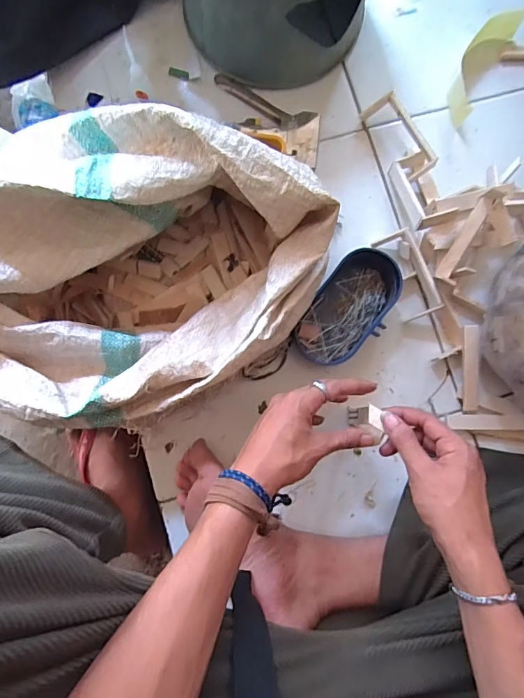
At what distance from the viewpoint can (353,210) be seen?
58.0 centimetres

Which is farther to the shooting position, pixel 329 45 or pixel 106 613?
pixel 329 45

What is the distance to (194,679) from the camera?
29.2 centimetres

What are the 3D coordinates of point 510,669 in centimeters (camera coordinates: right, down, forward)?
(18.2, 23.5, 32.0)

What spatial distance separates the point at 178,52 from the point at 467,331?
53.9cm

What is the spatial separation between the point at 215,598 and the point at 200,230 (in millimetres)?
419

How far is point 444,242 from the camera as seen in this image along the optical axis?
54.1 cm

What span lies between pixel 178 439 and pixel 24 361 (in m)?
0.195

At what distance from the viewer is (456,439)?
15.78 inches

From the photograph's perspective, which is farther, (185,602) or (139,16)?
(139,16)

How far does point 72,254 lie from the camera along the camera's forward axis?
442 millimetres

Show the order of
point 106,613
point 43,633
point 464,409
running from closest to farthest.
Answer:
point 43,633, point 106,613, point 464,409

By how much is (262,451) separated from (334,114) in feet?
1.535

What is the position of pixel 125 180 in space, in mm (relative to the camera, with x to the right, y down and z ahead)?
(-126, -157, 405)

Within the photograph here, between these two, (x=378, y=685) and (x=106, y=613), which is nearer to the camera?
(x=106, y=613)

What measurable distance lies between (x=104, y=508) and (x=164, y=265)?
11.72 inches

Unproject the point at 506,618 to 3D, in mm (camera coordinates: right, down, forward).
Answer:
(185, 204, 330)

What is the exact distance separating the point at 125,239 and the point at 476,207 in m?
0.410

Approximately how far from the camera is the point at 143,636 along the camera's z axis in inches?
11.35

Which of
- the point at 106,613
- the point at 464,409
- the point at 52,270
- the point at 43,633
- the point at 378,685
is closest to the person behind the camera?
the point at 43,633

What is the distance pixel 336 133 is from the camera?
592 mm

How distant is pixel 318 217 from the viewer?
0.444 meters

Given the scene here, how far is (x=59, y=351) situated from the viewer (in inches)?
17.68
